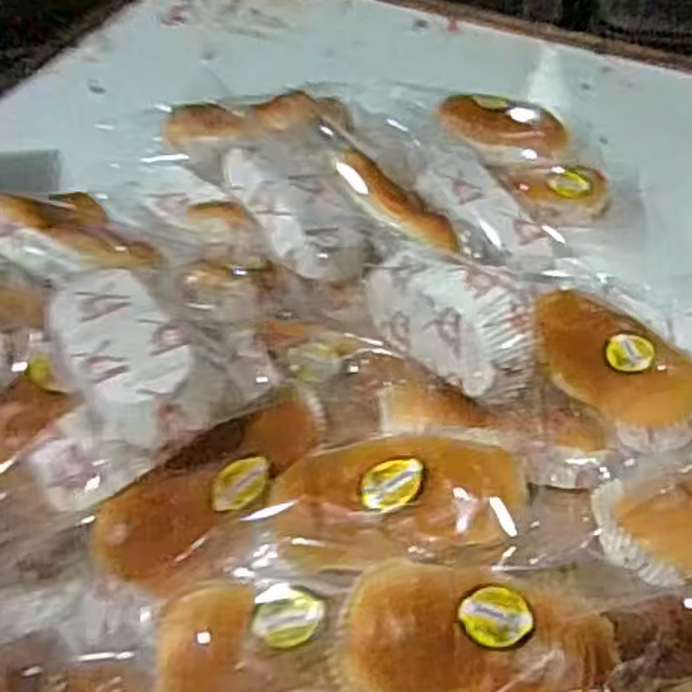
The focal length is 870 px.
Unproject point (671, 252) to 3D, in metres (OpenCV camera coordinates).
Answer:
(0.297, -0.086, 0.762)

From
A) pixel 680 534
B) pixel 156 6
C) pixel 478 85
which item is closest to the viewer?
pixel 680 534

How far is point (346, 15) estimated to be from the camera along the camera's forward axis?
1040 millimetres

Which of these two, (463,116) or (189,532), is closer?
(189,532)

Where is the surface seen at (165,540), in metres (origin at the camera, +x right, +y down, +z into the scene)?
(-0.096, 0.105, 0.489)

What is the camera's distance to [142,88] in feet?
3.116

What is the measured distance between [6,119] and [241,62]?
253 mm

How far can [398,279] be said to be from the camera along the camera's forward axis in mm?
535

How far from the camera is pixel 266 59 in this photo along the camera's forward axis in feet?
3.247

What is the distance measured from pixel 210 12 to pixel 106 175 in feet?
1.073

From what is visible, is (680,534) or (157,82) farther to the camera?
(157,82)

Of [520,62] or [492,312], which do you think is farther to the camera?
[520,62]

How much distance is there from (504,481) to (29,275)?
33.7 centimetres

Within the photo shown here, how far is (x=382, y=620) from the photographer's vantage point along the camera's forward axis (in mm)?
420

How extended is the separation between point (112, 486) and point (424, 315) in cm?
19.8

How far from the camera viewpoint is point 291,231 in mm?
604

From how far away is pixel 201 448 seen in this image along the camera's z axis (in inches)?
19.41

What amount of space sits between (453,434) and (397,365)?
8.8 cm

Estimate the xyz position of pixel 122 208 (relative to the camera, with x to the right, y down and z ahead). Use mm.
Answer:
(-189, -119, 767)

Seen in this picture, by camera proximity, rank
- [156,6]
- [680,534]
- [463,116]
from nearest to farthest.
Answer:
1. [680,534]
2. [463,116]
3. [156,6]

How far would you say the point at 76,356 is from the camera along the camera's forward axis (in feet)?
1.559

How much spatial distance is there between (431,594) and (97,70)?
0.756m

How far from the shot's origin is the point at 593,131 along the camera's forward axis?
0.869 metres
